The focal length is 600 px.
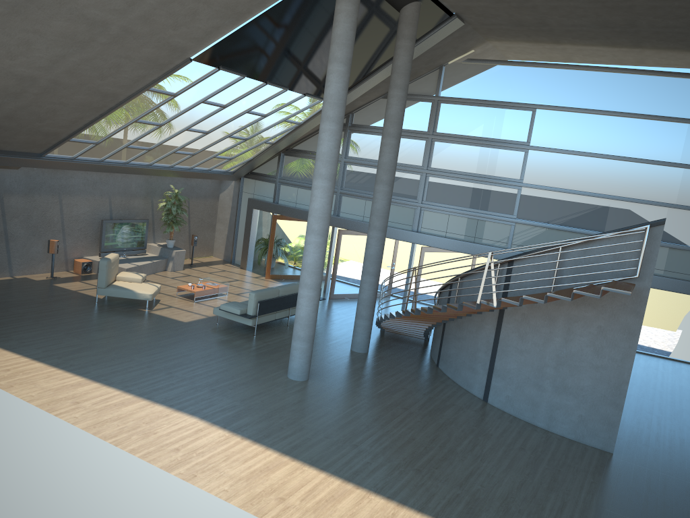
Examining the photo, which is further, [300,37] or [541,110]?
[541,110]

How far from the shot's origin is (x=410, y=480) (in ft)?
24.6

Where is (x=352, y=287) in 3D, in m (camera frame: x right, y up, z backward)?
(0.20, -0.82, -17.12)

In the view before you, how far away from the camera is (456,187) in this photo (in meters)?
15.2

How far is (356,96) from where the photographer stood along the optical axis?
15.2 meters

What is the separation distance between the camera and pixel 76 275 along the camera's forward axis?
1534 cm

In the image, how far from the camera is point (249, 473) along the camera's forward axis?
23.4 feet

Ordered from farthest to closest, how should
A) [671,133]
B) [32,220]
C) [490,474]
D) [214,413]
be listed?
[32,220] > [671,133] > [214,413] > [490,474]

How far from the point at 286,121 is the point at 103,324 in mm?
6943

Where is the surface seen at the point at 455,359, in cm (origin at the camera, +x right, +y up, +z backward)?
(210, -191, -1139)

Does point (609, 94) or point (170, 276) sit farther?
point (170, 276)

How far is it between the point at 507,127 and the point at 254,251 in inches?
351

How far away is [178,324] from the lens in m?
12.5

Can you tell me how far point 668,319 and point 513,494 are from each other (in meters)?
16.3

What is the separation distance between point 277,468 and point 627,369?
5383 mm

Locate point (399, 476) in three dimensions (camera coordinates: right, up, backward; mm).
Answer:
(685, -2745, -7549)

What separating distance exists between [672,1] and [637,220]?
5.26 meters

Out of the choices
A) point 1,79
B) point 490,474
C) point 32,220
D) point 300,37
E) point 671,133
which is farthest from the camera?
point 32,220

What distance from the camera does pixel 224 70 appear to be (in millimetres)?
11610

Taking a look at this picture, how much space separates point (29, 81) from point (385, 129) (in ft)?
20.7

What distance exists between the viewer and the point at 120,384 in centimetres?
911

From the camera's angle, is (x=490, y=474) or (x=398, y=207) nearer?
(x=490, y=474)

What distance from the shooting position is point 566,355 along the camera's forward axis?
30.9 ft
